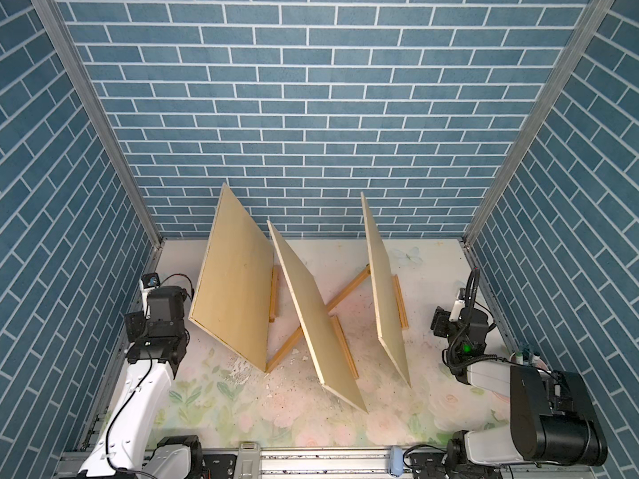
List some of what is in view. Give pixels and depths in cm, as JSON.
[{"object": "middle wooden easel", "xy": [272, 314], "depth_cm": 96.6}]
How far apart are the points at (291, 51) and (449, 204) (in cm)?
73.1
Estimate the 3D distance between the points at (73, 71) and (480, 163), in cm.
116.0
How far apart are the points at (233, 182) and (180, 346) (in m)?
0.64
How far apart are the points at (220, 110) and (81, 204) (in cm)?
44.3
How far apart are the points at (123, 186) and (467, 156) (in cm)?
108.6
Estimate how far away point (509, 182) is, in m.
1.05
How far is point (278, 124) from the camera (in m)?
0.93
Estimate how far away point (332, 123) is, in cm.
92.7
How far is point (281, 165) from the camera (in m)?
1.04
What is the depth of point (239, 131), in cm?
94.8
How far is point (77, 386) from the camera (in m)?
0.83
